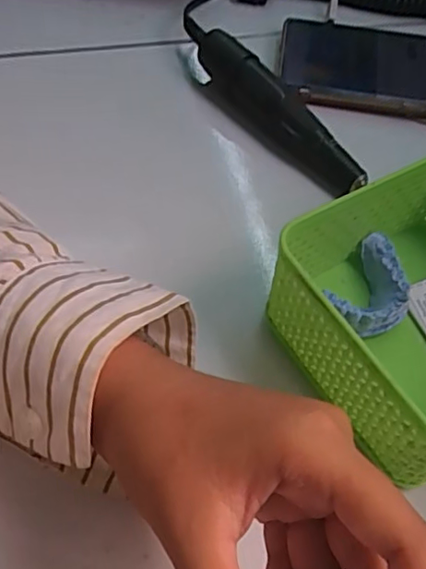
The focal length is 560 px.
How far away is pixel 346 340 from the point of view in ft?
0.776

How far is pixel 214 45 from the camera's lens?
1.370 ft

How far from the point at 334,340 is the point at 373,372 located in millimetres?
27

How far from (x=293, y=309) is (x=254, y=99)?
173 millimetres

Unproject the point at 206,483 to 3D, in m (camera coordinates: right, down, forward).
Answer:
(-0.002, 0.059, 0.155)

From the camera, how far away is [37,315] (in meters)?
0.205

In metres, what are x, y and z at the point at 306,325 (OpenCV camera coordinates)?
(0.045, 0.022, 0.266)

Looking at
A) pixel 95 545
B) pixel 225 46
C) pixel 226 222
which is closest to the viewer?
pixel 95 545

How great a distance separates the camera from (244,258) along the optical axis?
0.340 metres

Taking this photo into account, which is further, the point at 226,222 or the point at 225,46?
the point at 225,46

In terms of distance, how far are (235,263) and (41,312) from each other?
0.511ft

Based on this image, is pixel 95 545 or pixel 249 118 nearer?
pixel 95 545

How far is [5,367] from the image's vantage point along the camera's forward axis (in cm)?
20.2

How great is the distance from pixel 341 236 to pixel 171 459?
0.179 meters

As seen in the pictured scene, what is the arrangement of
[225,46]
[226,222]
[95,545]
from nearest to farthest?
[95,545] < [226,222] < [225,46]

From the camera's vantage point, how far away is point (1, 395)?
0.673 ft

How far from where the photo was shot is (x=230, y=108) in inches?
16.34

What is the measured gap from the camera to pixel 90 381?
18.1 cm

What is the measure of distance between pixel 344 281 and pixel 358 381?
89 mm

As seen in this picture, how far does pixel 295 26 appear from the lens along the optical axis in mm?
449

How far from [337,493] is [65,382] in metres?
0.096

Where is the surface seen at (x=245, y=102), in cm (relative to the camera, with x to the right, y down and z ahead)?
(2.3, -11.0, 39.7)
